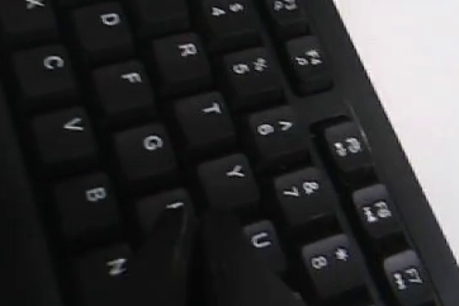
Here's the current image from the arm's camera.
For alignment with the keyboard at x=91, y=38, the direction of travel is left.
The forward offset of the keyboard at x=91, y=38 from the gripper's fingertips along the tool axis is 0.068 meters.
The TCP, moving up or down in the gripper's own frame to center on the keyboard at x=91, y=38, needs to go 0.032 meters up.
